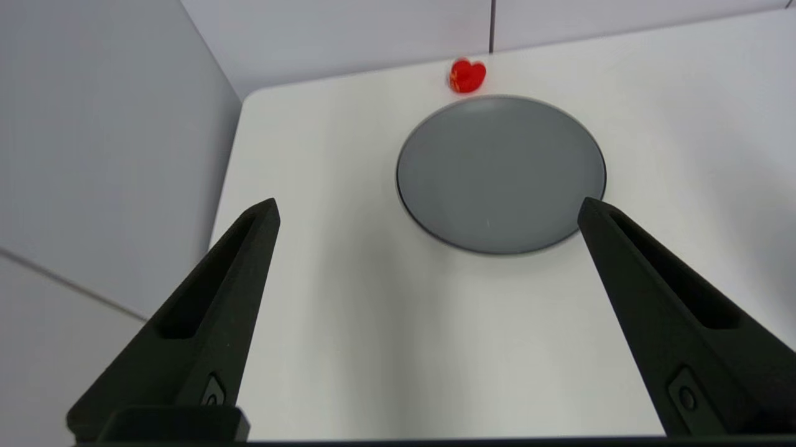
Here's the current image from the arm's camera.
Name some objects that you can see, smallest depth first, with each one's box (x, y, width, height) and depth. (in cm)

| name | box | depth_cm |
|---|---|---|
| gray round plate | [397, 96, 209, 158] | 46.0 |
| red heart-shaped object | [449, 58, 37, 35] | 52.5 |

